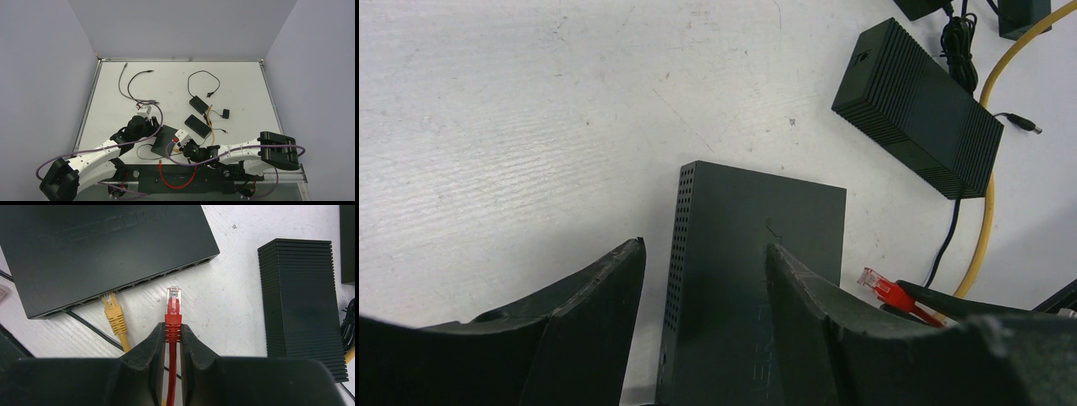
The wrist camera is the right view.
the red plug @ x=886, y=289 approach depth from the jaw tips (inches): 0.9
the red plug @ x=886, y=289 offset from gripper (L/R) (inches; count left as positive): -4.3
